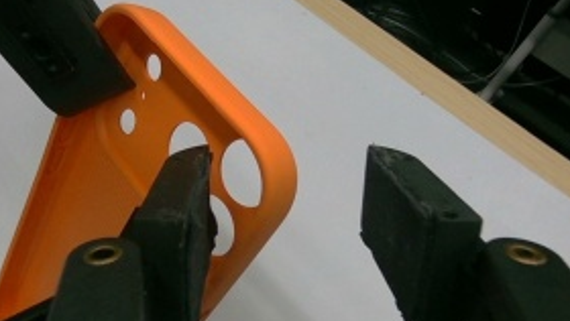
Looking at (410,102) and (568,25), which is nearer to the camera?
(410,102)

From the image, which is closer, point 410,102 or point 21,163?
point 21,163

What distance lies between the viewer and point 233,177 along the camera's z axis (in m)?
0.285

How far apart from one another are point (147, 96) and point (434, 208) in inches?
2.91

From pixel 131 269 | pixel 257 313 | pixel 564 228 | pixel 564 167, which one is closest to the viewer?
pixel 131 269

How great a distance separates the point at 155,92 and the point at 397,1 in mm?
2100

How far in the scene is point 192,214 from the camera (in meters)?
0.070

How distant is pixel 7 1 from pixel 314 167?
0.770ft

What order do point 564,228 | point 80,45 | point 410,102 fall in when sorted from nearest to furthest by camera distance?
point 80,45, point 564,228, point 410,102

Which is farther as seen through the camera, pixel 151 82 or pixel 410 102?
pixel 410 102

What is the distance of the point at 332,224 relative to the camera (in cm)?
28.6

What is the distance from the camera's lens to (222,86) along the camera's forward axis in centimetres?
10.5

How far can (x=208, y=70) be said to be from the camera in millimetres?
107

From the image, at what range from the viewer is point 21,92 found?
0.274 m

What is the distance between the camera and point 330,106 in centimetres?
36.6

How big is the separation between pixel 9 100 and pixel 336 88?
0.250 meters

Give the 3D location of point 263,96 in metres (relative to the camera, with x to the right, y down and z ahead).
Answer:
(-0.017, -0.050, 0.347)

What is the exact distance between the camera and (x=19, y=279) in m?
0.160

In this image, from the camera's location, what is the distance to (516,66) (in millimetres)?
1580

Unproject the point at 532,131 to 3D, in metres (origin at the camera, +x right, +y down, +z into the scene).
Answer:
(0.907, -0.110, 1.695)

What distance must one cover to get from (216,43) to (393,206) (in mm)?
320

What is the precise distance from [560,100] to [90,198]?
7.082ft

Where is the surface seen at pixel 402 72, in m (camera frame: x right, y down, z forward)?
(0.122, -0.093, 0.475)
